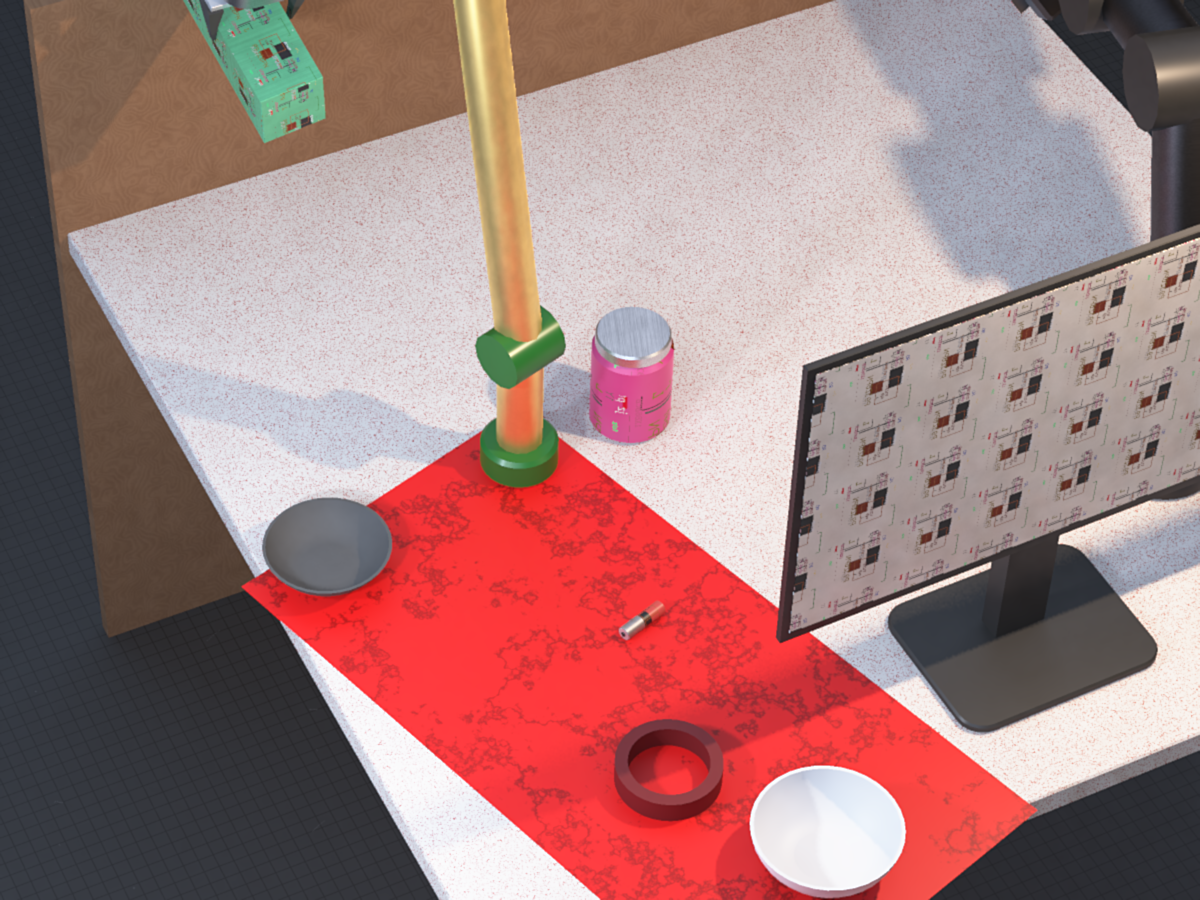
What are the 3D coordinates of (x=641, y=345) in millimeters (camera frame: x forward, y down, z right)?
(3233, -103, 41)

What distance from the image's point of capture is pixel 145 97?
342.5 cm

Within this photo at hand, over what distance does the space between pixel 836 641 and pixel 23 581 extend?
1293mm

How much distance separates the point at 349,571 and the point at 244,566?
848mm

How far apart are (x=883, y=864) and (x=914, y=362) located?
475mm

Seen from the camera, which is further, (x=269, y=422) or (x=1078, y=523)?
(x=269, y=422)

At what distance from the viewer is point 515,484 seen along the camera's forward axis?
325.4cm

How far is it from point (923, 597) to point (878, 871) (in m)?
0.339

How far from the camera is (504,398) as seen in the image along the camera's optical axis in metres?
3.198

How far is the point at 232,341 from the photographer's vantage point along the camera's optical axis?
11.138ft

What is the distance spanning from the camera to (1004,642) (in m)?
3.126

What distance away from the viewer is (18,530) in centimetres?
408.9

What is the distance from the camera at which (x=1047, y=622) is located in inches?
123.80

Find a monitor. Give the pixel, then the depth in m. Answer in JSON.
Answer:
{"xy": [999, 478], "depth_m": 2.933}

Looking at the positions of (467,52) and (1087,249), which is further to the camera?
(1087,249)

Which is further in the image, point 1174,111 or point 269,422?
point 269,422

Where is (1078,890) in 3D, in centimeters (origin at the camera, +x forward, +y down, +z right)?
(374.9, 50.2, 54.6)

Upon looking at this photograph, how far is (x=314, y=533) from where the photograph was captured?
320.2cm
